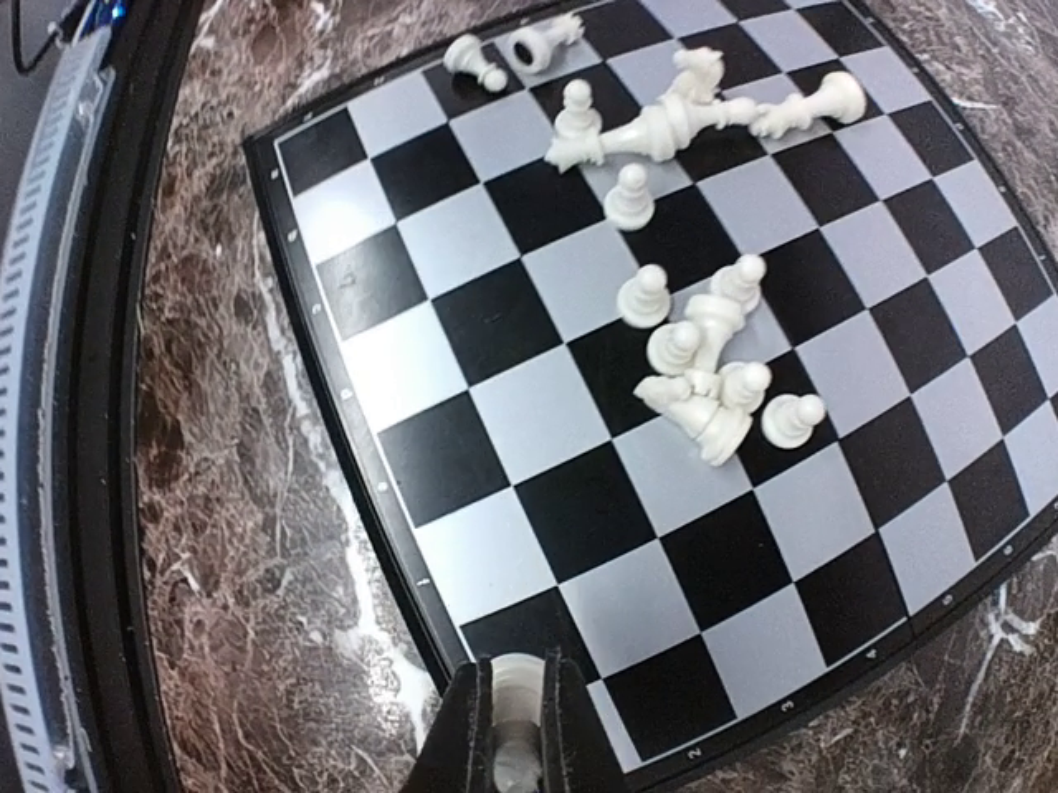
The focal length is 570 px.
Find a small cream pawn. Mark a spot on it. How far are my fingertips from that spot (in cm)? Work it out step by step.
Where the fingertips would meet: at (515, 685), depth: about 9.4 cm
Small cream pawn: at (645, 301), depth: about 15.6 cm
Forward = object depth - fingertip depth = 15.6 - 9.4 = 6.2 cm
Right of the fingertips: about 3.7 cm
Down from the fingertips: about -7.9 cm
Straight-line distance = sqrt(forward^2 + right^2 + down^2) = sqrt(6.2^2 + 3.7^2 + (-7.9)^2) = 10.7 cm
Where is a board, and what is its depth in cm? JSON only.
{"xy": [541, 512], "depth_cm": 16.0}
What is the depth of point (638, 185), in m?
0.152
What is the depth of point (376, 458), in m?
0.168
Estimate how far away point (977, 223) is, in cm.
15.9
